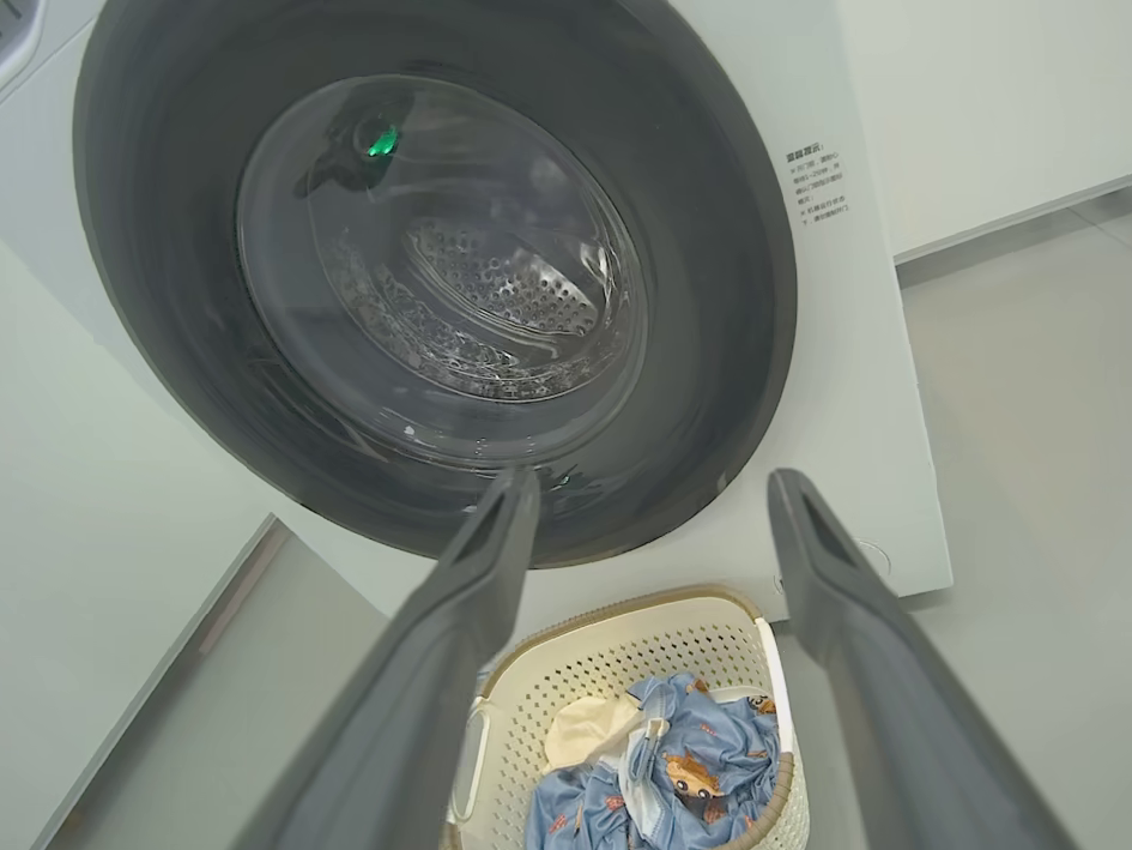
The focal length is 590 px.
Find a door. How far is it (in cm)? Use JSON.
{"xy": [726, 300], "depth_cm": 36.4}
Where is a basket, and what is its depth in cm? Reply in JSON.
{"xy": [581, 670], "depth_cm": 57.5}
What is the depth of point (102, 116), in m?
0.320
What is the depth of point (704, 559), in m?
0.538
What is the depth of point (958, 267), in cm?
100.6
